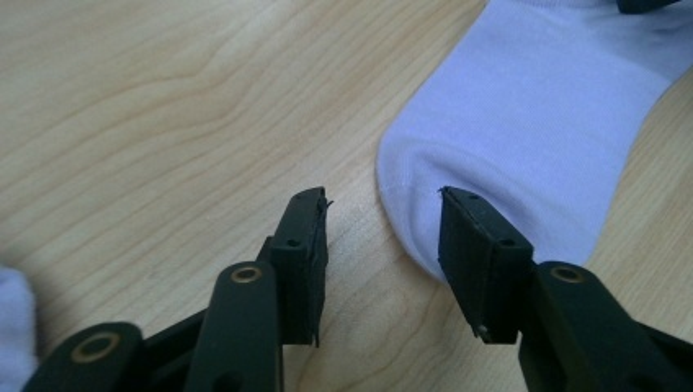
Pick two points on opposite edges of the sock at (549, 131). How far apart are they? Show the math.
Actual span ~ 8.1 cm
Edges: (436, 71), (621, 169)
Apparent span = sqrt((621 - 436)**2 + (169 - 71)**2) = 209 px
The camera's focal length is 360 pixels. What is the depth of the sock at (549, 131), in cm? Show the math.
Distance from the camera = focal length * actual span / apparent span = 360 * 8.1 / 209 = 14.0 cm
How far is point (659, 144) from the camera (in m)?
0.14
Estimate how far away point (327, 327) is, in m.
0.11
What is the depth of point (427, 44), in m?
0.16
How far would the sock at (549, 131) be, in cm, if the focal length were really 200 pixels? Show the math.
Distance from the camera = focal length * actual span / apparent span = 200 * 8.1 / 209 = 7.8 cm
